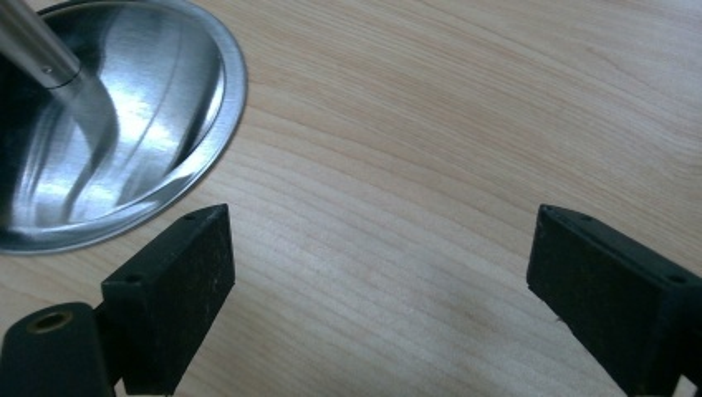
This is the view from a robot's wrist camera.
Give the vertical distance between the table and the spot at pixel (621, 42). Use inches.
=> 0.0 in
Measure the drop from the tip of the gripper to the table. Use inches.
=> 1.0 in
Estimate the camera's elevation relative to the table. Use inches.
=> 5.2 in
